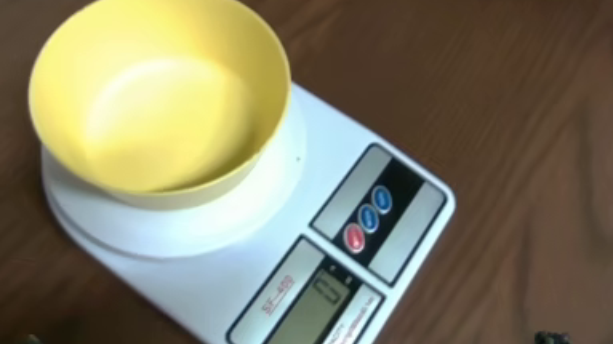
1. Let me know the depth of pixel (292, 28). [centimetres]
Somewhere near 37.5cm.
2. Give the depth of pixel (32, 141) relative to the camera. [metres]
About 0.312m.
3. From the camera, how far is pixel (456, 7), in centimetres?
Depth: 40.1cm.
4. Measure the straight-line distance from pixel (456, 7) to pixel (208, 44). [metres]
I get 0.211m.
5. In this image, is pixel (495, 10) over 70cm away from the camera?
No.
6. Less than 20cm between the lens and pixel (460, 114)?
No.
